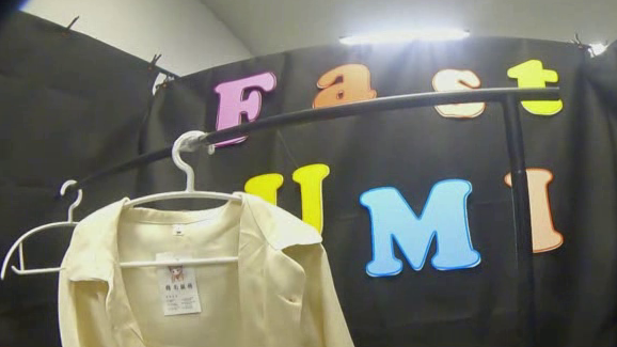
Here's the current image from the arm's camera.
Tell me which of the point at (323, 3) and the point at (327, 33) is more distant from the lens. The point at (327, 33).
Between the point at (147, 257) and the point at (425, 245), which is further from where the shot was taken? The point at (425, 245).
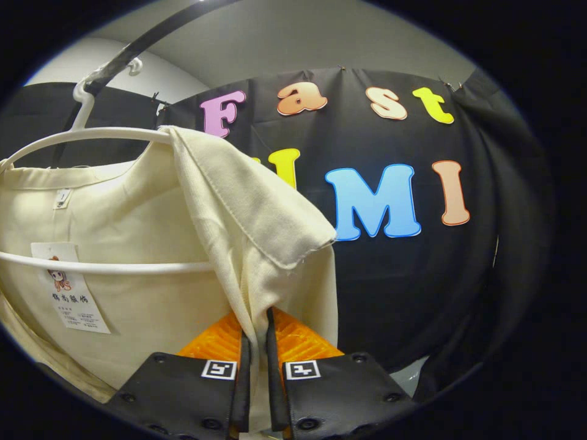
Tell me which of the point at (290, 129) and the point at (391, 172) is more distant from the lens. The point at (290, 129).
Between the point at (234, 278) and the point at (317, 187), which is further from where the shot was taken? The point at (317, 187).
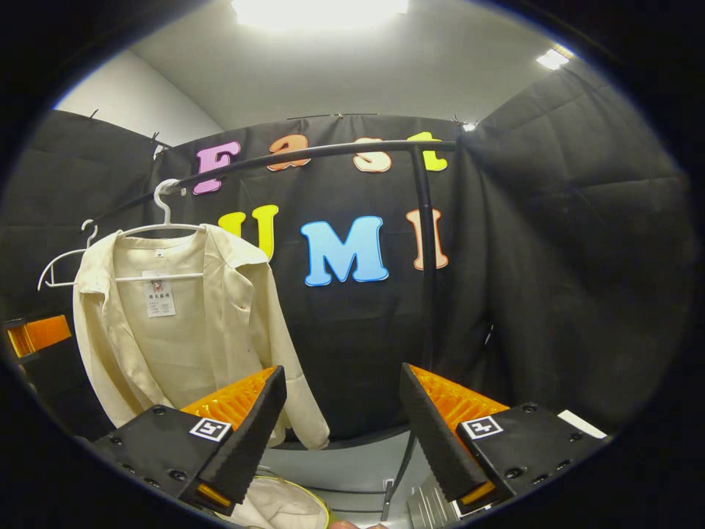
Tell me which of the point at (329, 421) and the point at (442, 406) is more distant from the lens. The point at (329, 421).
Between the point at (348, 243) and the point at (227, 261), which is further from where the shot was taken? The point at (348, 243).
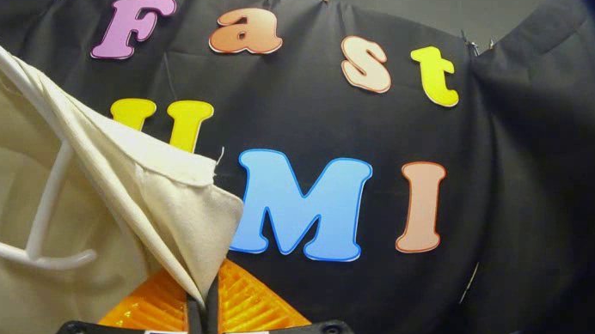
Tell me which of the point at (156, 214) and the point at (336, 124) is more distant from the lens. The point at (336, 124).
